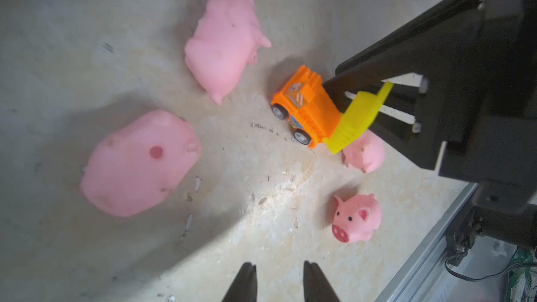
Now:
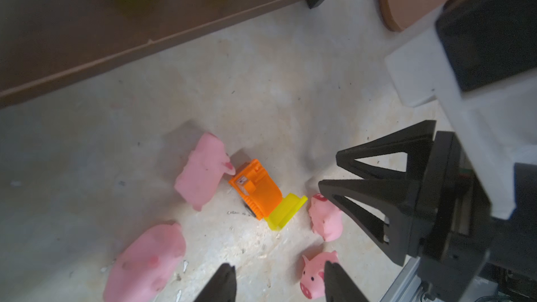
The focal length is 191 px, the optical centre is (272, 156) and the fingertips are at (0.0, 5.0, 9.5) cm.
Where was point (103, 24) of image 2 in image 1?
out of view
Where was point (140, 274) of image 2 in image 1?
[137, 163]
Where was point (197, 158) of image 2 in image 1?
[220, 5]
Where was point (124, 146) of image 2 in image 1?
out of view
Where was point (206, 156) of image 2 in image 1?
[232, 3]
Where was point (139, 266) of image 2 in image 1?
[136, 153]
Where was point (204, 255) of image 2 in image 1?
[221, 175]
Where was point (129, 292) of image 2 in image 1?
[121, 185]
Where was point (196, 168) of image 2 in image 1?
[218, 21]
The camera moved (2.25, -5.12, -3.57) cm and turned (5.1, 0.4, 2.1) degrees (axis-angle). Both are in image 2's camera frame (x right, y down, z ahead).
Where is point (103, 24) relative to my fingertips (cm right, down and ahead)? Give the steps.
Same point in image 1: out of view, so can't triangulate
Depth ≈ 8.7 cm
Right of the camera ≈ -7.7 cm
Down from the camera ≈ -5.6 cm
From the fingertips = (right, down, depth) - fingertips = (-7.7, -5.6, 8.7) - (0.0, 5.0, 9.5) = (-7.7, -10.6, -0.8) cm
Between the fingers? no
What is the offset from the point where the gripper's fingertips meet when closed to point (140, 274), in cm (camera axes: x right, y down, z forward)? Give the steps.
Same point in image 1: (137, 163)
Lens distortion: small
With the camera's turn undone = (137, 163) rotated by (-5.1, -0.4, -2.1) degrees = (135, 185)
Shift in y = 185 - 274 = -89 px
Pixels from centre = 185 - 156 = 29 px
Depth = (focal length × move down - pixels from centre × move ahead) / shift = (191 × (-5.12) - 29 × (-3.57)) / (-89) = (-977.92 - (-103.53)) / (-89) = -874.39 / (-89) = 9.8 cm
Right of the camera ≈ -6.8 cm
Down from the camera ≈ 5.7 cm
From the fingertips = (right, down, depth) - fingertips = (-6.8, 5.7, 9.8) - (0.0, 5.0, 9.5) = (-6.8, 0.7, 0.3) cm
Between the fingers? no
